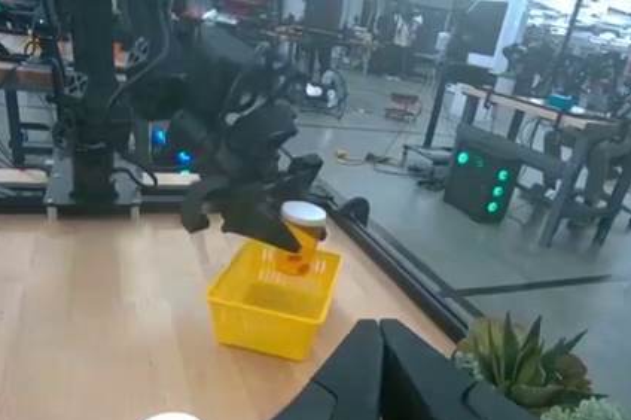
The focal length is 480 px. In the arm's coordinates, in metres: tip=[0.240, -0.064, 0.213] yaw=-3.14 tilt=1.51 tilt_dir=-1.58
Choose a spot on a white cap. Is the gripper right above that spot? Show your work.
White cap: pixel (301, 213)
Spot straight below the gripper: below the image
Gap right in the image ≈ -0.021 m
Gap up in the image ≈ 0.373 m
Image right, in the arm's axes = (cos(yaw), sin(yaw)) = (cos(-3.14), sin(-3.14)) = (-1.000, -0.002)
Image up, in the arm's axes = (-sin(yaw), cos(yaw)) = (0.002, -1.000)
Move = gap right × image right + gap up × image up = -0.021 × (-1.000, -0.002) + 0.373 × (0.002, -1.000) = (0.022, -0.373) m
New position = tip + move = (0.240, -0.064) + (0.022, -0.373) = (0.262, -0.437) m
Length of the move = √(0.022² + (-0.373)²) = 0.374 m
Lined up (within 0.02 m)? 0.374 ≥ 0.02, so no
